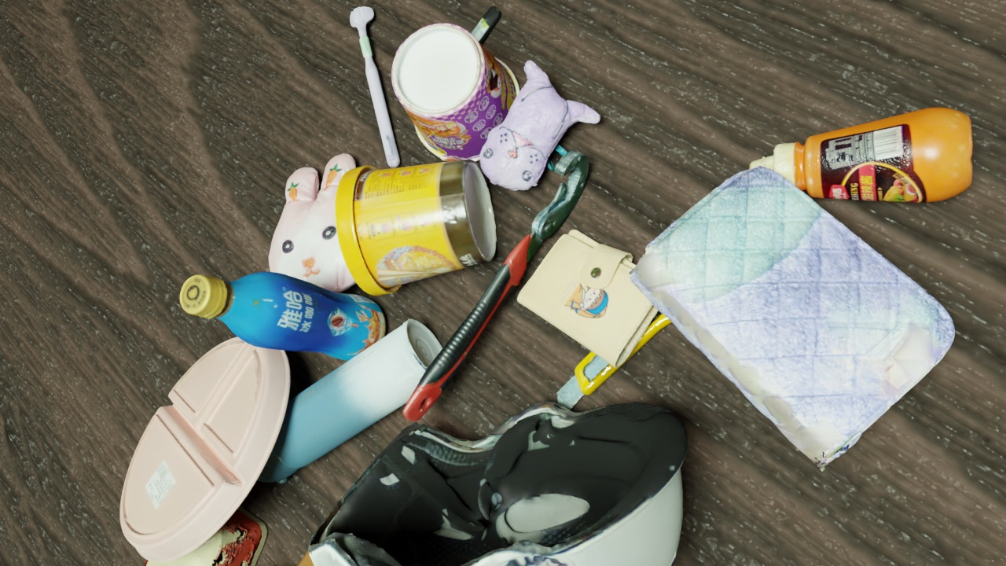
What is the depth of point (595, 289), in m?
0.601
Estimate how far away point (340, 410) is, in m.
0.642
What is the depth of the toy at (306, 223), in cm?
73.5
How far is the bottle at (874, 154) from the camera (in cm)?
54.0
